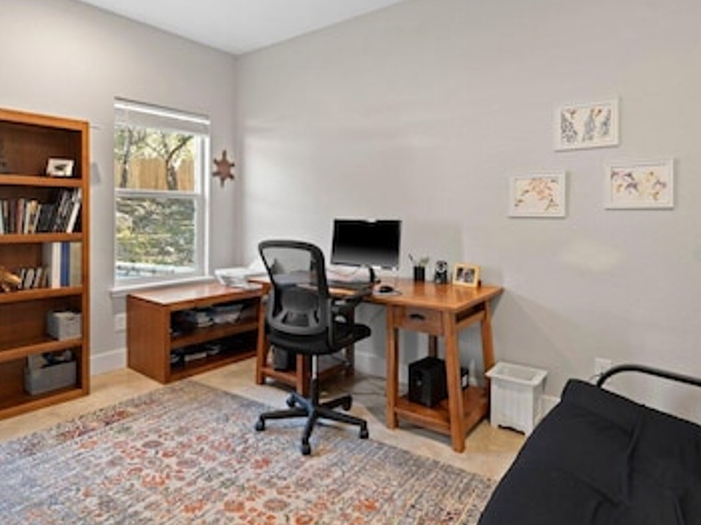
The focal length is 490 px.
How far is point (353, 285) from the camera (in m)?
2.980
